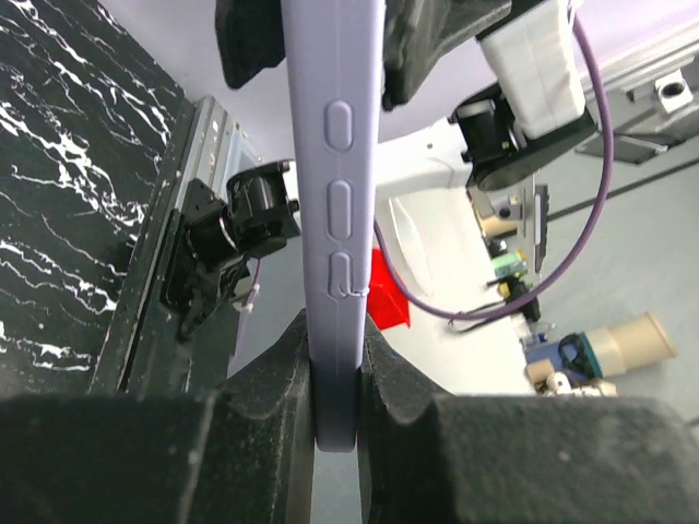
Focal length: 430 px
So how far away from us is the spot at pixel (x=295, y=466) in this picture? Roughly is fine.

7 cm

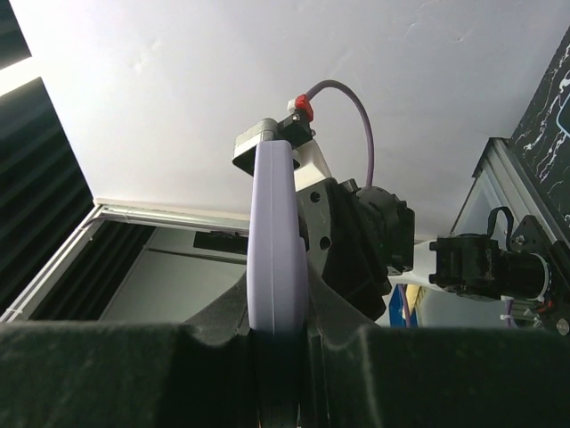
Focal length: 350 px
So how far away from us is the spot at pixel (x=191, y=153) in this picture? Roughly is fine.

82 cm

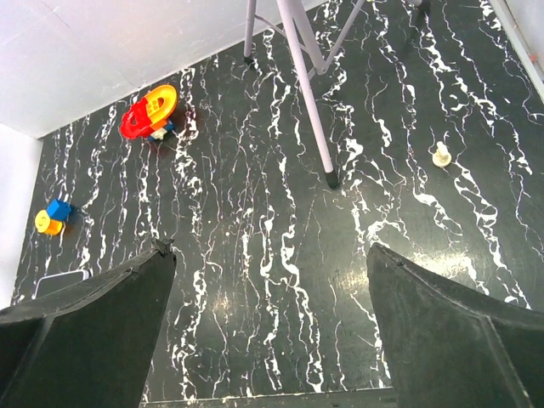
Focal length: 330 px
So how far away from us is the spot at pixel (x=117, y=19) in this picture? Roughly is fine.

68 cm

